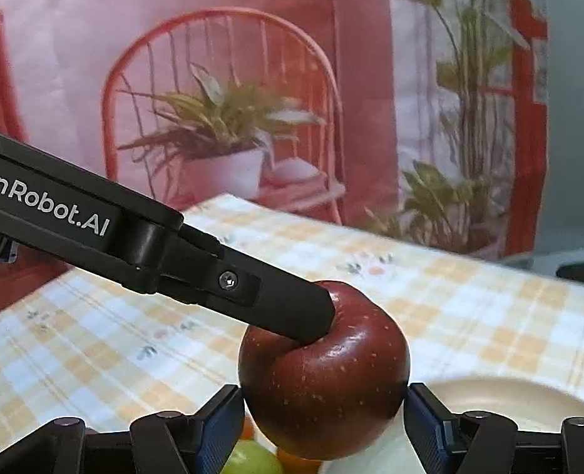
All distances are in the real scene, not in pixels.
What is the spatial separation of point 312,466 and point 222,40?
0.651 metres

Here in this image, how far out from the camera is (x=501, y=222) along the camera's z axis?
0.975 metres

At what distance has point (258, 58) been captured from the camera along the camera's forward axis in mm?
730

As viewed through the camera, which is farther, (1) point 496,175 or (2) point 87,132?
(1) point 496,175

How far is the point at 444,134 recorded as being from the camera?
0.871m

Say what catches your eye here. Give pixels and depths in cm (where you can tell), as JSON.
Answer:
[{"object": "orange fruit", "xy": [299, 462]}, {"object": "pink printed backdrop", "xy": [221, 34], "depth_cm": 69.7}]

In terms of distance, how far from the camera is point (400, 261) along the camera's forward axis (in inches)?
19.80

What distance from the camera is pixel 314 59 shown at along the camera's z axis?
0.755 m

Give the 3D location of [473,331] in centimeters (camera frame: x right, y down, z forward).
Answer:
(15.6, 8.0, 37.5)

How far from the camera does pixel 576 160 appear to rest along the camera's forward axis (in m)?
1.271

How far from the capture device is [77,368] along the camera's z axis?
0.391 m

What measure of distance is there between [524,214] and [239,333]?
828 mm

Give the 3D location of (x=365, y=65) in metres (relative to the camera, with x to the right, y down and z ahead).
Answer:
(0.124, -0.304, 0.780)

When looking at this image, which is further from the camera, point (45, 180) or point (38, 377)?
point (38, 377)

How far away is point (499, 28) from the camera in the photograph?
2.643 ft

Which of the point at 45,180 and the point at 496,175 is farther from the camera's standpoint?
the point at 496,175

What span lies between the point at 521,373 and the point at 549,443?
27.5cm

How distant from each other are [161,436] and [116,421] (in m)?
0.284
